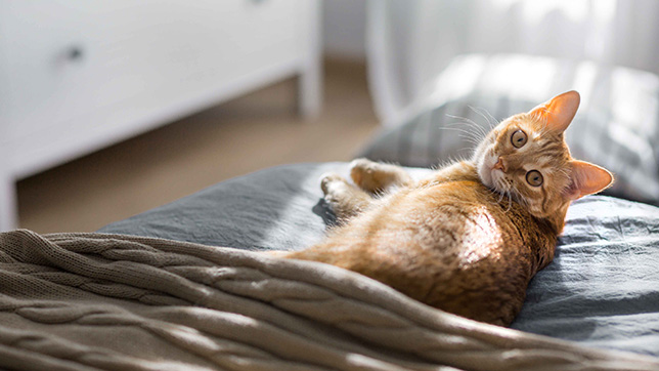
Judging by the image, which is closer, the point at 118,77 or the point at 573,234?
the point at 573,234

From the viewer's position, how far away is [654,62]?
2605mm

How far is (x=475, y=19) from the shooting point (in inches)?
116

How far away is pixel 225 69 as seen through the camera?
2.73 m

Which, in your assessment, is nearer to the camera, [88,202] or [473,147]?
[473,147]

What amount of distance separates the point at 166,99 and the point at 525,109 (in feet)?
4.52

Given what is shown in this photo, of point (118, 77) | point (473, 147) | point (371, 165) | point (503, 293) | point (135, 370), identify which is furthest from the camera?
point (118, 77)

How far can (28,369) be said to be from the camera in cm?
72

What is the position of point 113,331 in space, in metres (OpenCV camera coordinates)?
(-0.27, 0.18, 0.77)

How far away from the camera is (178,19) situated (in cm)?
243

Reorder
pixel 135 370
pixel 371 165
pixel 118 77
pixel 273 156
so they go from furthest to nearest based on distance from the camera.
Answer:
pixel 273 156 → pixel 118 77 → pixel 371 165 → pixel 135 370

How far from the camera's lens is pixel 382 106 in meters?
3.26

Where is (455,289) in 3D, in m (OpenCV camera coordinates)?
(0.16, 0.13, 0.81)

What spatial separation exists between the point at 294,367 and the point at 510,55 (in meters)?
1.93

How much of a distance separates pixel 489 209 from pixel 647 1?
1.95m

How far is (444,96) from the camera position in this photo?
2027 mm

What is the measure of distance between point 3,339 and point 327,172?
76 cm

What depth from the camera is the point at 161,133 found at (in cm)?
302

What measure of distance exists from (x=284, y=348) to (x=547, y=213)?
659 millimetres

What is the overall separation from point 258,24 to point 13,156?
135cm

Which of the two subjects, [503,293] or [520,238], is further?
[520,238]

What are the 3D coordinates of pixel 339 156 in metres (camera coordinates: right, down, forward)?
(0.04, -0.13, 2.83)

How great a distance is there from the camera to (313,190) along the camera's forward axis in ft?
4.36
